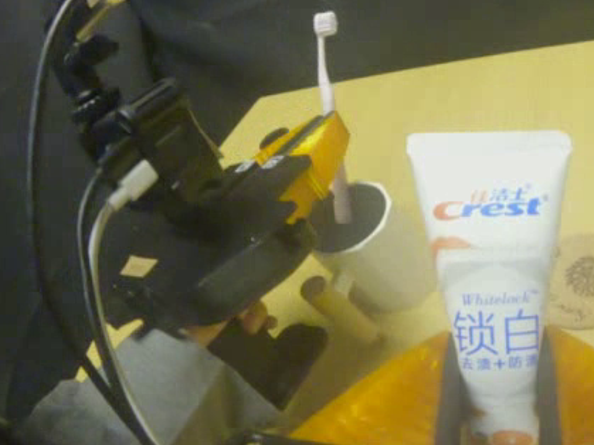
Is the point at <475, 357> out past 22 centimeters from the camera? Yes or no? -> no
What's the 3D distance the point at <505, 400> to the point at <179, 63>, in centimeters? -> Close to 106.2 centimeters.
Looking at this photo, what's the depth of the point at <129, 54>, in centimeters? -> Looks like 96.5 centimeters.
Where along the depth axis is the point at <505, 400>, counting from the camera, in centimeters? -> That's 11.6 centimeters.
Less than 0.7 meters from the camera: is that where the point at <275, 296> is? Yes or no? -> yes
